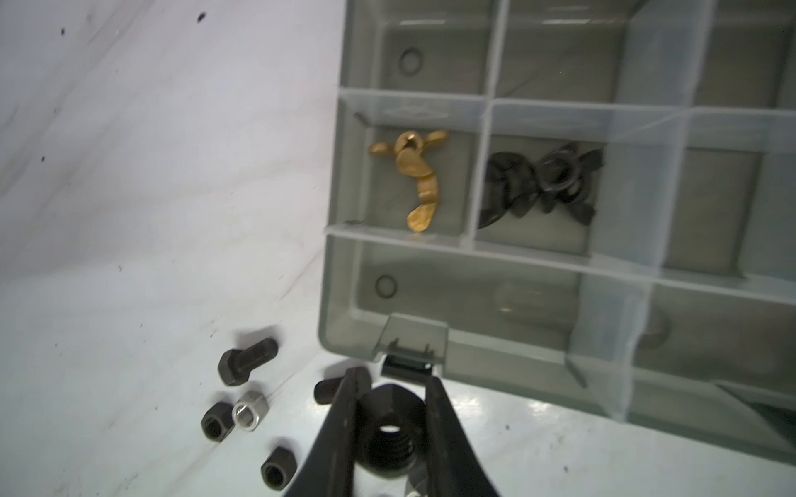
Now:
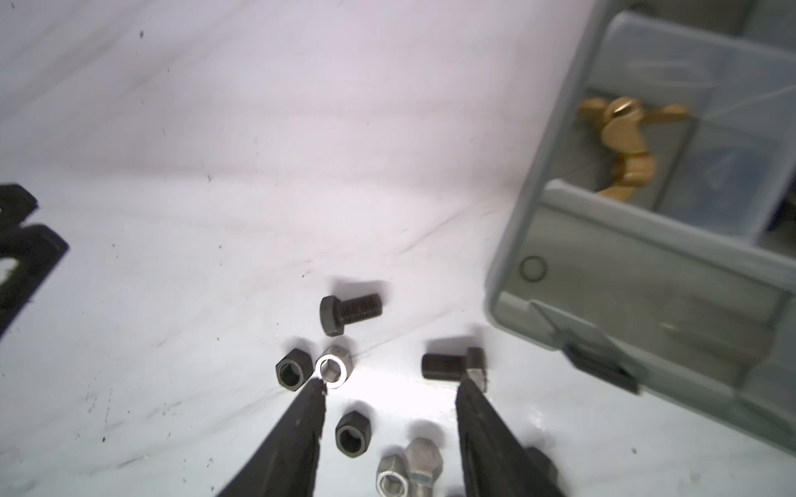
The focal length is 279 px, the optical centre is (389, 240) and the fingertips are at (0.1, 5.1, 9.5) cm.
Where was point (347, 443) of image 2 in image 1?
[272, 478]
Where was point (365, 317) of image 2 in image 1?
[260, 362]
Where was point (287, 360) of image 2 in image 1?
[209, 415]
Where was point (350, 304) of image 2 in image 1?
[245, 353]
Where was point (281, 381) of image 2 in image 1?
[208, 435]
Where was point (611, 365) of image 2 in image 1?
[420, 367]
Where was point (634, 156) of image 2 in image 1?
[422, 179]
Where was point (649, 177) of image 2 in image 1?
[436, 193]
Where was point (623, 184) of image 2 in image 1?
[424, 202]
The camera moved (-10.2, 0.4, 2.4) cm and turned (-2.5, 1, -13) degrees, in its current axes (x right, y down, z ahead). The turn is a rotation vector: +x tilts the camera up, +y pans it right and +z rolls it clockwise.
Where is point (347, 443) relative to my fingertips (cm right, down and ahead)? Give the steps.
Same point in image 1: (272, 478)
Lens distortion: small
Without the rotation = (272, 478) rotated by (2.5, -1, 13) degrees = (222, 428)
Disparity in x = 222 - 347 = -125 px
Pixels from centre = 222 - 389 = -167 px
Depth = (focal length · move right - pixels from centre · move ahead) / disparity = (279 · (-10.2) - (-167) · 2.4) / (-125) = (-2845.8 - (-400.8)) / (-125) = -2445 / (-125) = 19.6 cm
Right of the camera ≈ -2.9 cm
Down from the camera ≈ 13.4 cm
From the fingertips = (right, down, depth) - fingertips = (-2.9, 13.4, 19.6) - (0.1, 5.1, 9.5) = (-3.0, 8.3, 10.1) cm
Between the fingers? no
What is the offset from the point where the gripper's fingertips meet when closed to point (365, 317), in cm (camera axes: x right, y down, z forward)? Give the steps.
Same point in image 1: (260, 362)
Lens distortion: small
Without the rotation = (260, 362) rotated by (2.5, -1, 13) degrees = (233, 317)
Disparity in x = 233 - 365 = -132 px
Pixels from centre = 233 - 389 = -156 px
Depth = (focal length · move right - pixels from centre · move ahead) / disparity = (279 · (-10.2) - (-156) · 2.4) / (-132) = (-2845.8 - (-374.4)) / (-132) = -2471.4 / (-132) = 18.7 cm
Right of the camera ≈ -1.6 cm
Down from the camera ≈ 4.9 cm
From the fingertips = (right, down, depth) - fingertips = (-1.6, 4.9, 18.7) - (0.1, 5.1, 9.5) = (-1.7, -0.2, 9.2) cm
Between the fingers? no
